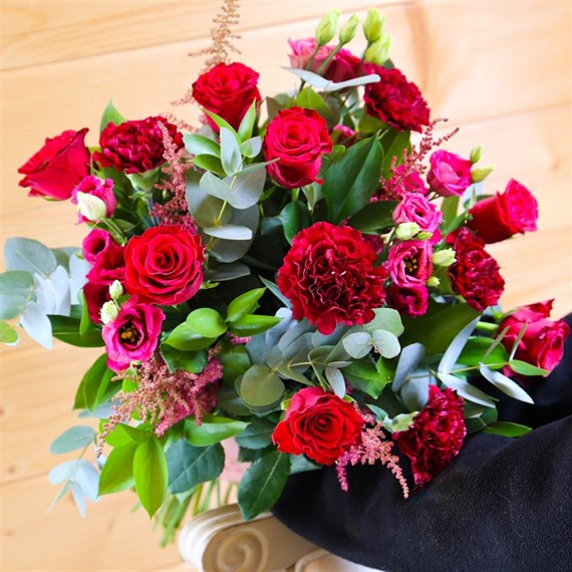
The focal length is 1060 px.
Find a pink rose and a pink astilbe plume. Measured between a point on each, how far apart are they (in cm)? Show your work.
Pink rose: at (536, 335), depth ~ 79.0 cm
Pink astilbe plume: at (167, 394), depth ~ 75.2 cm
Offset in the image plane ~ 27.4 cm
Depth offset = 79.0 - 75.2 = 3.8 cm
Distance = sqrt(offset in the image plane**2 + depth offset**2) = sqrt(27.4**2 + 3.8**2) = 27.7 cm
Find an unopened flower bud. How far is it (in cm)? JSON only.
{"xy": [327, 27], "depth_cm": 79.4}
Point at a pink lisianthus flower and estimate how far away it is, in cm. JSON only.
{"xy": [132, 334], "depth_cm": 69.4}
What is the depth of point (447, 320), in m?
0.792
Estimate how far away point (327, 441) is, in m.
0.694
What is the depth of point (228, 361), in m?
0.785
